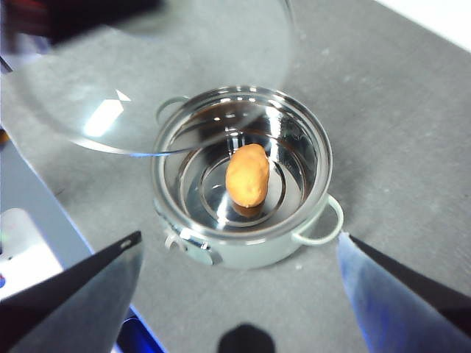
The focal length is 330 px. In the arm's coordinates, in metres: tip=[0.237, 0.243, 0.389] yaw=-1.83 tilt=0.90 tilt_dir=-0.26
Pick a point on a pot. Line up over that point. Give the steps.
Pot: pixel (257, 254)
Going straight down, the gripper lands at: (239, 333)
Error right in the image ≈ 0.022 m
Error up in the image ≈ 0.079 m
Image right, in the arm's axes = (cos(yaw), sin(yaw)) = (cos(-1.83), sin(-1.83)) = (-0.256, -0.967)
Image up, in the arm's axes = (-sin(yaw), cos(yaw)) = (0.967, -0.256)
Move = error right × image right + error up × image up = 0.022 × (-0.256, -0.967) + 0.079 × (0.967, -0.256) = (0.071, -0.041) m
Goal = tip + move = (0.237, 0.243) + (0.071, -0.041) = (0.308, 0.202) m
Distance to move = √(0.071² + (-0.041)²) = 0.082 m
Already lined up (within 0.02 m)? 0.082 ≥ 0.02, so no
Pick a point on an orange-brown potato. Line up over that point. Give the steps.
Orange-brown potato: pixel (247, 175)
Going straight down, the gripper lands at: (239, 333)
Error right in the image ≈ 0.009 m
Error up in the image ≈ 0.184 m
Image right, in the arm's axes = (cos(yaw), sin(yaw)) = (cos(-1.83), sin(-1.83)) = (-0.256, -0.967)
Image up, in the arm's axes = (-sin(yaw), cos(yaw)) = (0.967, -0.256)
Move = error right × image right + error up × image up = 0.009 × (-0.256, -0.967) + 0.184 × (0.967, -0.256) = (0.176, -0.056) m
Goal = tip + move = (0.237, 0.243) + (0.176, -0.056) = (0.413, 0.187) m
Distance to move = √(0.176² + (-0.056)²) = 0.185 m
Already lined up (within 0.02 m)? 0.185 ≥ 0.02, so no
